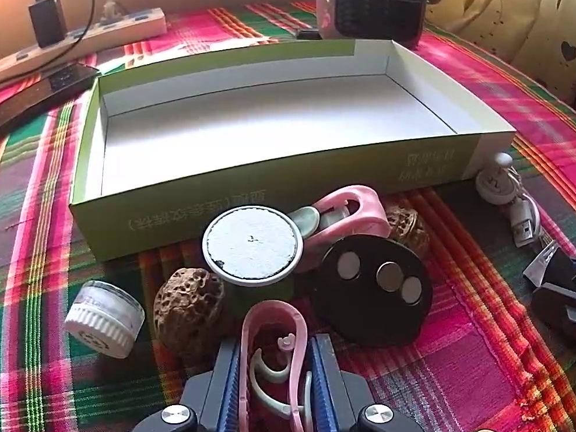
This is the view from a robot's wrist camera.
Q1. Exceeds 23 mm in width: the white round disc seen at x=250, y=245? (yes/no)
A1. yes

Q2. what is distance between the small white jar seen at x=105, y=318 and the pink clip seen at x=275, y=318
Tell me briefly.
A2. Around 59 mm, point to point.

